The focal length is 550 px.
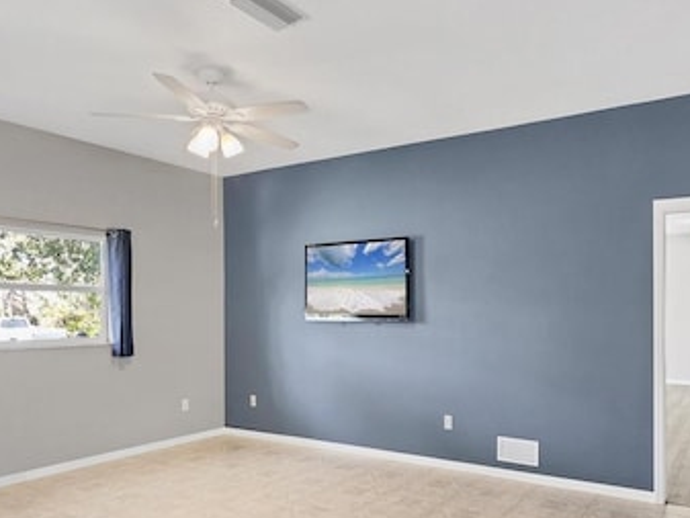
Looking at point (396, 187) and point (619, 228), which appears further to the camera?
point (396, 187)

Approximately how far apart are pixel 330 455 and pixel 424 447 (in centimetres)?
92

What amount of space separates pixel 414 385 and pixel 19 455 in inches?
123

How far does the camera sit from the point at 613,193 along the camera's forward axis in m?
3.73

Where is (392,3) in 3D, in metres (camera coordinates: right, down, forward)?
(0.25, -1.18, 2.73)

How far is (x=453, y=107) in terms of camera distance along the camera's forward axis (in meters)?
3.97

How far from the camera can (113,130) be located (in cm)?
489

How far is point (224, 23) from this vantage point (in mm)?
3031

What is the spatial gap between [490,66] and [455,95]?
470mm

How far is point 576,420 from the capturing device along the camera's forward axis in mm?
3730

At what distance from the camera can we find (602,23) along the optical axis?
2.72 metres

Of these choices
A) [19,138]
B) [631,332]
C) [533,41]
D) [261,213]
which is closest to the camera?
[533,41]

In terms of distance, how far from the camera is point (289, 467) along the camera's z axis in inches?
183

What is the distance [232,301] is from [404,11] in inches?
160

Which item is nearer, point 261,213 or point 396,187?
point 396,187

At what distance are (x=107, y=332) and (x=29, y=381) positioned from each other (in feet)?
2.45

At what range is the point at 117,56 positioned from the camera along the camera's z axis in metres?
3.50

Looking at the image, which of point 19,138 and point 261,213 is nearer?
point 19,138

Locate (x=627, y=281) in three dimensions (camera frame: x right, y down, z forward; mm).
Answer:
(1988, 156, 3610)

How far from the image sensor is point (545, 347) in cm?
395

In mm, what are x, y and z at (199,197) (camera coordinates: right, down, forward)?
(-1427, -593, 6120)

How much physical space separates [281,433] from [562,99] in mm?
4043

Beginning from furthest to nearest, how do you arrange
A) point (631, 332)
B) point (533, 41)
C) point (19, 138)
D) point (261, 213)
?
point (261, 213), point (19, 138), point (631, 332), point (533, 41)
